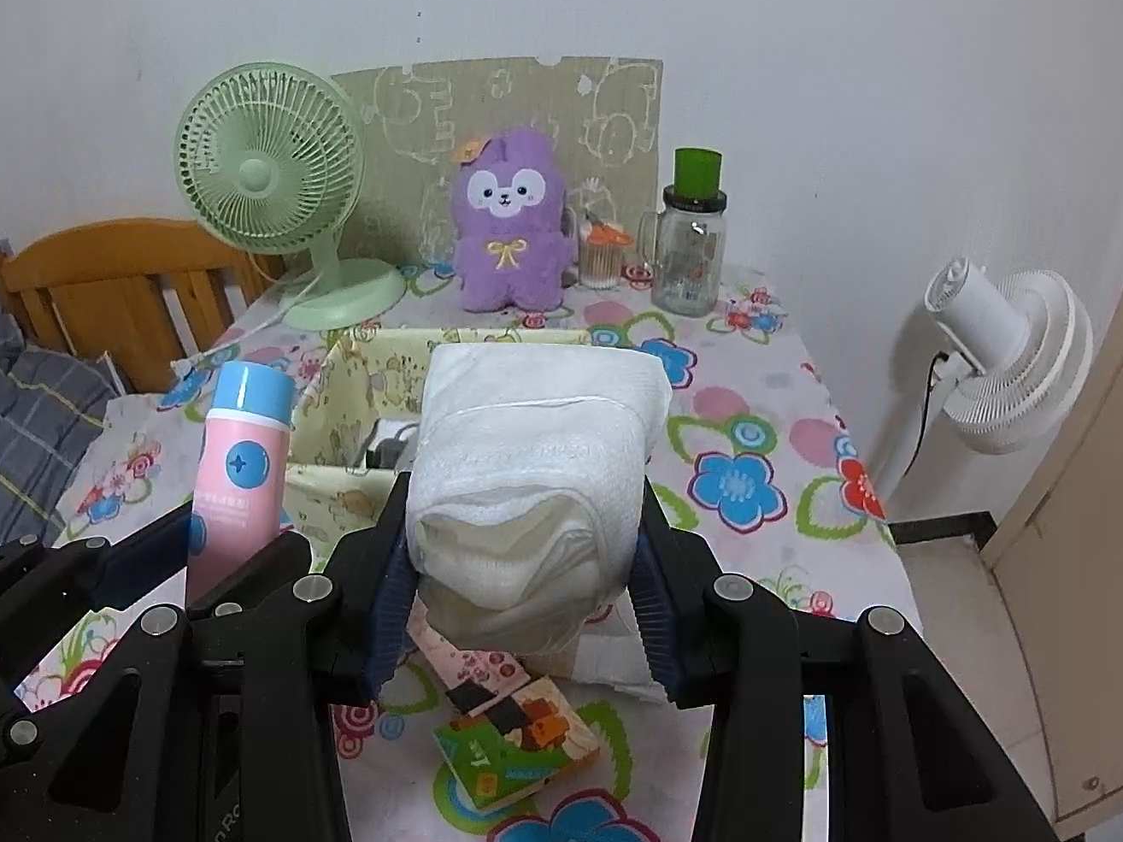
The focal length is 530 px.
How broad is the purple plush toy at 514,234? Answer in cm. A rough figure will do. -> About 13 centimeters, judging by the image.
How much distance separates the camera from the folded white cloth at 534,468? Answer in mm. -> About 96 millimeters from the camera.
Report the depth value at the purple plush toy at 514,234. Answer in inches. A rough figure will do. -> I'd estimate 23 inches.
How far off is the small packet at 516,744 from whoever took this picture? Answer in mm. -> Roughly 211 millimeters.
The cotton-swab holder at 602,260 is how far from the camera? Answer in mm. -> 635 millimeters or so.
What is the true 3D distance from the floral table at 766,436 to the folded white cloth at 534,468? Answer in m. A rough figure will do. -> Just about 0.39 meters.
